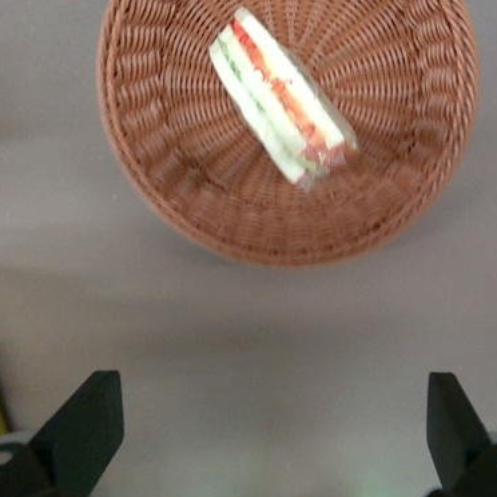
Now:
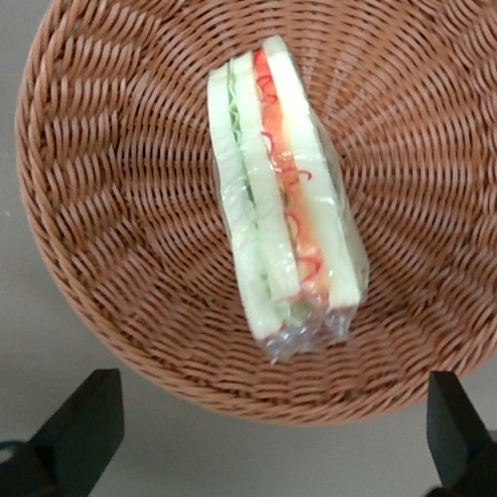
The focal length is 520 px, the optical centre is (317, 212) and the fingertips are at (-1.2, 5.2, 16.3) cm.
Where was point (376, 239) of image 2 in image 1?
[358, 117]
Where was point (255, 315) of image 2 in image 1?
[288, 169]
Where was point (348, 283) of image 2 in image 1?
[333, 130]
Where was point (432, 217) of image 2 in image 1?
[389, 88]
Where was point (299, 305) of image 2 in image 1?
[311, 155]
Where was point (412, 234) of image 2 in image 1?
[380, 105]
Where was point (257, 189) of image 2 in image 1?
[263, 102]
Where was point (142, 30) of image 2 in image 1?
[155, 38]
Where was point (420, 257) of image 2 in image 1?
[392, 119]
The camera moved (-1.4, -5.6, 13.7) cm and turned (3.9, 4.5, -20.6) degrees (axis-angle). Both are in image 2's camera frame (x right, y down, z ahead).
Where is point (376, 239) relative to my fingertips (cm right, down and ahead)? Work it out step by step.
Match in image 1: (358, 117)
Lens distortion: small
With the camera's turn undone = (358, 117) rotated by (-3.9, -4.5, 20.6) degrees = (342, 166)
Parallax in y = 166 - 239 = -73 px
Pixels from centre = 166 - 212 = -46 px
Depth = (focal length * move down - pixels from centre * move ahead) / parallax = (520 * (-5.6) - (-46) * 13.7) / (-73) = (-2912 - (-630.2)) / (-73) = -2281.8 / (-73) = 31.3 cm
Right of the camera = (x - centre x) * depth / focal length = (376 - 317) * 31.3 / 520 = 3.6 cm
Down from the camera = (y - centre y) * depth / focal length = (239 - 212) * 31.3 / 520 = 1.6 cm
Offset = (right, down, depth) - fingertips = (3.6, 1.6, 31.3) - (-1.2, 5.2, 16.3) = (4.8, -3.6, 15.0) cm
Between the fingers? no
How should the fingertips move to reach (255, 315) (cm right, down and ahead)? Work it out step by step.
Match in image 1: (288, 169)
Lens distortion: small
With the camera's turn undone = (288, 169) rotated by (-3.9, -4.5, 20.6) degrees = (259, 189)
Parallax in y = 189 - 315 = -126 px
Pixels from centre = 189 - 212 = -23 px
Depth = (focal length * move down - pixels from centre * move ahead) / parallax = (520 * (-5.6) - (-23) * 13.7) / (-126) = (-2912 - (-315.1)) / (-126) = -2596.9 / (-126) = 20.6 cm
Right of the camera = (x - centre x) * depth / focal length = (255 - 317) * 20.6 / 520 = -2.5 cm
Down from the camera = (y - centre y) * depth / focal length = (315 - 212) * 20.6 / 520 = 4.1 cm
Offset = (right, down, depth) - fingertips = (-2.5, 4.1, 20.6) - (-1.2, 5.2, 16.3) = (-1.3, -1.1, 4.3) cm
Between the fingers? no
